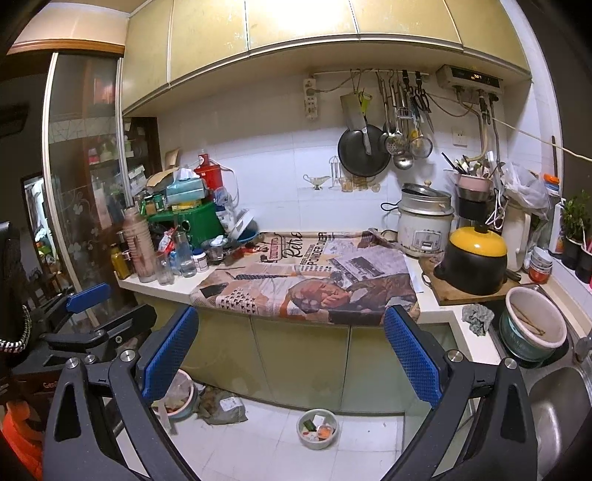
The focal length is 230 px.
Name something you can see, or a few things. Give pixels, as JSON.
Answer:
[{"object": "sink", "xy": [555, 407]}, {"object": "basin", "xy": [533, 329]}]

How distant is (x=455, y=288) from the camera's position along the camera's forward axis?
0.571 metres

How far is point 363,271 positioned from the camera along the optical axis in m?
0.803

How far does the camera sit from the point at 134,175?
1113 mm

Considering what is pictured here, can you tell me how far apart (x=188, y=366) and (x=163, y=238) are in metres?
0.745

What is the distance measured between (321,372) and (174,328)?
841 mm

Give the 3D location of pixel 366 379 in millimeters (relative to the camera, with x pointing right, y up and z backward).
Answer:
(301, -529, -740)

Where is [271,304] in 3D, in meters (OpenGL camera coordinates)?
(-0.055, -0.184, -0.679)

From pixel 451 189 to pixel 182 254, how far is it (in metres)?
1.274

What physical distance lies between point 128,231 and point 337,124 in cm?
102.6

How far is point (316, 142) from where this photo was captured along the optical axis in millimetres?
981

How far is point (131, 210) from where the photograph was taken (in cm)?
79.0

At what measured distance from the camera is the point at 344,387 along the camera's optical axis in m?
0.788

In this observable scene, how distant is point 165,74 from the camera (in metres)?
0.709

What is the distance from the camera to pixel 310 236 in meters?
1.152

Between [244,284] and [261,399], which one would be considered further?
[261,399]

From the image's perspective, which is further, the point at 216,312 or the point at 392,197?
the point at 392,197
